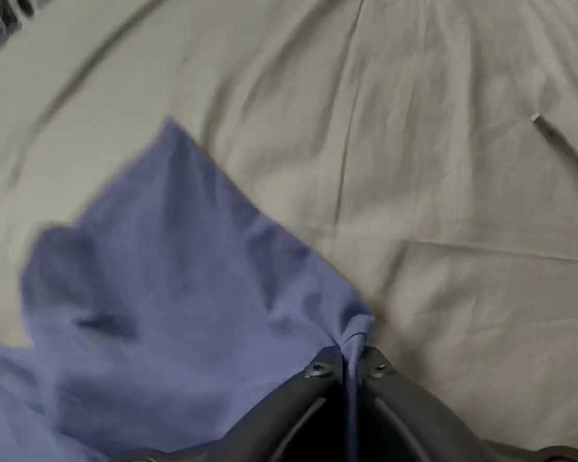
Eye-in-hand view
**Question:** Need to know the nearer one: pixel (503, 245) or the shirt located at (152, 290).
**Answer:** Pixel (503, 245)

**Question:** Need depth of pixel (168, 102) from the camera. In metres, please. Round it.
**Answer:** 0.21 m

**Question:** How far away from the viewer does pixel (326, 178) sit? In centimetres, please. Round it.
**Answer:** 16 cm

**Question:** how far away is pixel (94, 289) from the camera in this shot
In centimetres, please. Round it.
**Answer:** 16 cm

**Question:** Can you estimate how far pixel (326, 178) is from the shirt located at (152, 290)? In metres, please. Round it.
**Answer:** 0.12 m

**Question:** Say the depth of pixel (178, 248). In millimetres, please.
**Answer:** 160 mm

